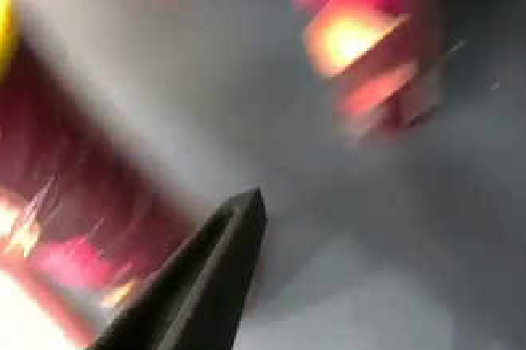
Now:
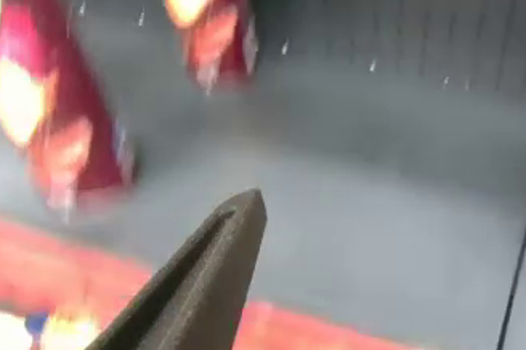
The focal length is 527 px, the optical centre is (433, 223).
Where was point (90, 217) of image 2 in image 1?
out of view
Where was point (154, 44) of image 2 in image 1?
[318, 77]
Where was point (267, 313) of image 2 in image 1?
out of view
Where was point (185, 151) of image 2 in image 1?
[319, 286]
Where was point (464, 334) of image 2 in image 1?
out of view
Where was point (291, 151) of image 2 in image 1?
[442, 322]
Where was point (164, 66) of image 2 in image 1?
[321, 122]
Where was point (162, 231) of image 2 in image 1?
out of view
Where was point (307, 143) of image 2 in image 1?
[465, 311]
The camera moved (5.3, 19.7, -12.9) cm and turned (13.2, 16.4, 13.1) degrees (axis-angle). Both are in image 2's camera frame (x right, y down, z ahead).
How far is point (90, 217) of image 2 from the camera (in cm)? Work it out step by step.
Same point in image 1: out of view, so can't triangulate
Estimated depth ≈ 36.4 cm
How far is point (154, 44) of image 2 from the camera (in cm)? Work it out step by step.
Same point in image 1: (318, 77)
Lens distortion: small
Without the rotation = (318, 77) rotated by (-13.2, -16.4, -13.1) degrees = (132, 243)
Disparity in y = 243 - 44 = 199 px
Pixels from centre = 243 - 223 = 20 px
Depth = (focal length · move down - pixels from centre · move ahead) / disparity = (527 · 19.7 - 20 · (-12.9)) / 199 = (10381.9 - (-258)) / 199 = 10639.9 / 199 = 53.5 cm
